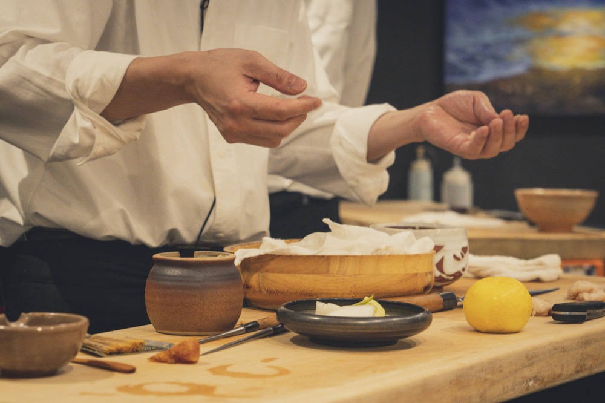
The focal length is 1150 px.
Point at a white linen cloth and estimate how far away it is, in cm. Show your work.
Pixel: (343, 244)
Edge pixels: (235, 253), (431, 240)
Apparent size = sqrt((431 - 235)^2 + (253 - 240)^2) = 196 px
Actual size: about 24.0 cm
Depth = focal length * actual size / apparent size = 1150 * 24.0 / 196 = 140.8 cm
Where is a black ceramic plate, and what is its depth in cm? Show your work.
Pixel: (354, 326)
Edge pixels: (278, 320), (429, 325)
Apparent size = sqrt((429 - 278)^2 + (325 - 320)^2) = 151 px
Actual size: about 15.7 cm
Depth = focal length * actual size / apparent size = 1150 * 15.7 / 151 = 119.6 cm
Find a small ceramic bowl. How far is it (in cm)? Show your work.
Pixel: (443, 247)
Edge pixels: (376, 224), (467, 267)
Apparent size = sqrt((467 - 376)^2 + (267 - 224)^2) = 101 px
Actual size: about 13.4 cm
Depth = focal length * actual size / apparent size = 1150 * 13.4 / 101 = 152.6 cm
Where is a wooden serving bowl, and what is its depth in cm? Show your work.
Pixel: (332, 276)
Edge pixels: (243, 278), (434, 274)
Apparent size = sqrt((434 - 243)^2 + (278 - 274)^2) = 191 px
Actual size: about 22.7 cm
Depth = focal length * actual size / apparent size = 1150 * 22.7 / 191 = 136.7 cm
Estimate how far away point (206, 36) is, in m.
1.591
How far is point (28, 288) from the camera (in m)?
1.506
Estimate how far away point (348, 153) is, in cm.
174.6
